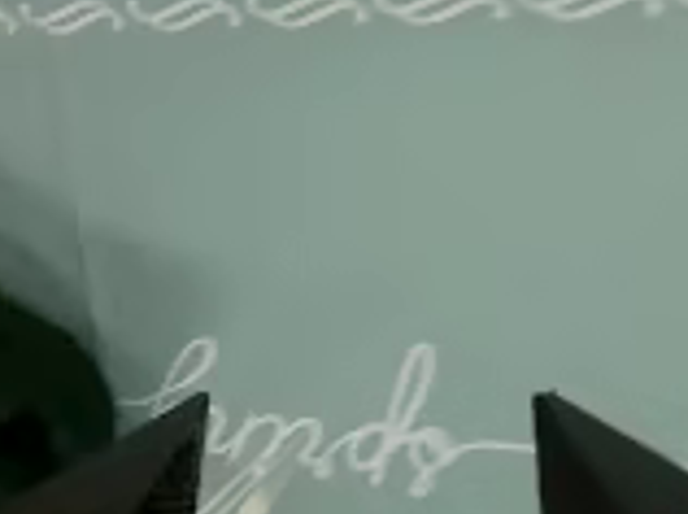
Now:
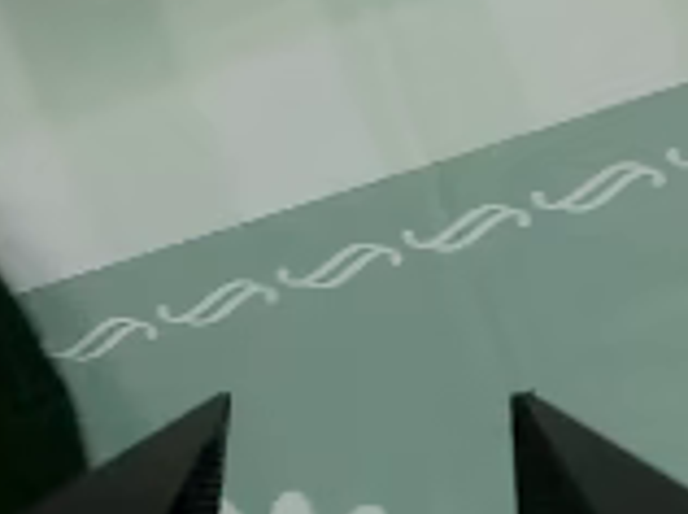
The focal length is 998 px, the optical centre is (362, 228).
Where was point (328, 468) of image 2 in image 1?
out of view
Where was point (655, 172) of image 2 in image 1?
out of view
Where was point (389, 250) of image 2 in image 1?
out of view
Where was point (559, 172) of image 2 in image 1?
out of view
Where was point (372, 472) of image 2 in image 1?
out of view
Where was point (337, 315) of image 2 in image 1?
out of view
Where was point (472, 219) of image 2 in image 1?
out of view
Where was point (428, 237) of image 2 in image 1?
out of view
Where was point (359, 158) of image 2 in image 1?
out of view
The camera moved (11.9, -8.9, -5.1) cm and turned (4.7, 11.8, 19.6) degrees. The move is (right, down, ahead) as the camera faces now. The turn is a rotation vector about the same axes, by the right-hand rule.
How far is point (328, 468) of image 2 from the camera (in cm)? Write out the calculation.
Match in image 1: out of view, so can't triangulate
Depth by eye ≈ 28.8 cm
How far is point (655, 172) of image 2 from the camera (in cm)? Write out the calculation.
Match in image 1: out of view, so can't triangulate
Depth by eye ≈ 26.2 cm
